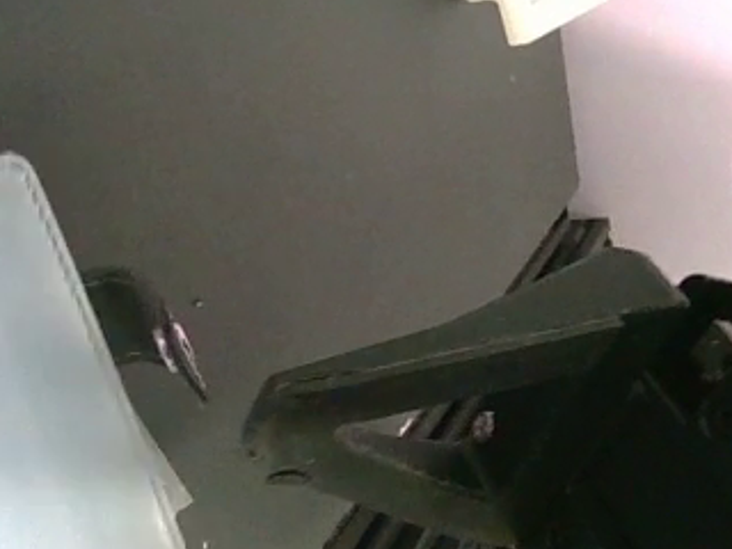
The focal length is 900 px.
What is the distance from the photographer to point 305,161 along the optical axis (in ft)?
0.90

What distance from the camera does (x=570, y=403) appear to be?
0.17 metres

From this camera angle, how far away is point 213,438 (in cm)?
22.5

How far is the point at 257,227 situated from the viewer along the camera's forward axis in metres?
0.25

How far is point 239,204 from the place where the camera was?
0.789ft

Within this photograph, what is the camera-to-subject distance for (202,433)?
0.725ft

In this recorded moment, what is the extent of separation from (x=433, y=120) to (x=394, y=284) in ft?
0.26

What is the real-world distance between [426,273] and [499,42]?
155 mm

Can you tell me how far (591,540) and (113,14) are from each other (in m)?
0.15

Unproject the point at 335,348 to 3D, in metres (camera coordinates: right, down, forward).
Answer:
(-0.010, 0.024, 0.284)

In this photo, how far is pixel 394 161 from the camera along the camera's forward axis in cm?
33.3

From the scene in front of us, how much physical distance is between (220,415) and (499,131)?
26.5cm

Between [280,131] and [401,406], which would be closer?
[401,406]

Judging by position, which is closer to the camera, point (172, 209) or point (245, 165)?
point (172, 209)

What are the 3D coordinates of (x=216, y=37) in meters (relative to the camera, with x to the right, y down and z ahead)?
(-0.039, -0.061, 0.236)

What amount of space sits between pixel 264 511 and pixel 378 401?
11.2cm

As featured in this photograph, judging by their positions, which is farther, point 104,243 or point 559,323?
point 104,243

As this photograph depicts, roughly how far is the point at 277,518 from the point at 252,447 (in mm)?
115

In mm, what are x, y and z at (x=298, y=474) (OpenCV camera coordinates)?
(-12, 36, 157)

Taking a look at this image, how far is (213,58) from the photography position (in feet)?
0.77

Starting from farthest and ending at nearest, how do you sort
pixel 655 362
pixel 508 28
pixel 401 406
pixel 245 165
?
pixel 508 28
pixel 245 165
pixel 655 362
pixel 401 406

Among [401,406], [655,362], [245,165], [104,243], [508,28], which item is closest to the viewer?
[401,406]

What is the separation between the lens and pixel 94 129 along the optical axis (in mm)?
193
